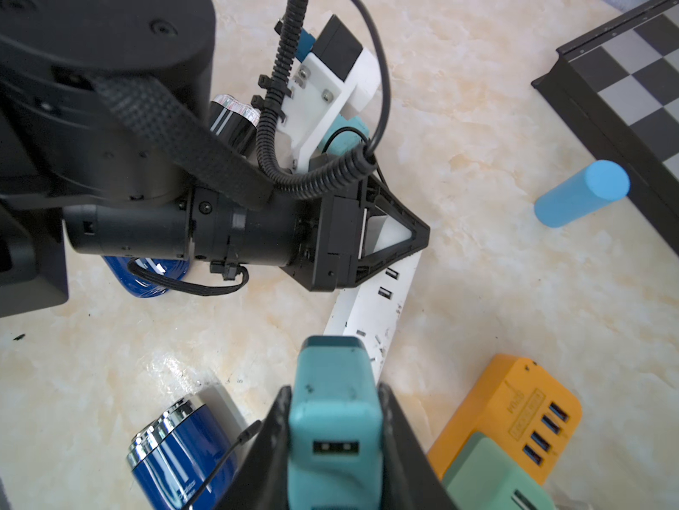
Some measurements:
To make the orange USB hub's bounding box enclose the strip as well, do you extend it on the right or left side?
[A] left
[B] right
A

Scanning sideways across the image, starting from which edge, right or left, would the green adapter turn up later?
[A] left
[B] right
A

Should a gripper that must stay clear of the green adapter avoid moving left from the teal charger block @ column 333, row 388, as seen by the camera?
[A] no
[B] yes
A

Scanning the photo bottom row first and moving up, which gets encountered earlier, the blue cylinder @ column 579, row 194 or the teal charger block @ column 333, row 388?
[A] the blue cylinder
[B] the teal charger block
B

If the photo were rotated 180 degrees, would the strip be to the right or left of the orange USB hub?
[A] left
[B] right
B

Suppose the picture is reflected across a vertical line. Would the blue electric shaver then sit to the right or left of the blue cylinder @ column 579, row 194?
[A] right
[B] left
A

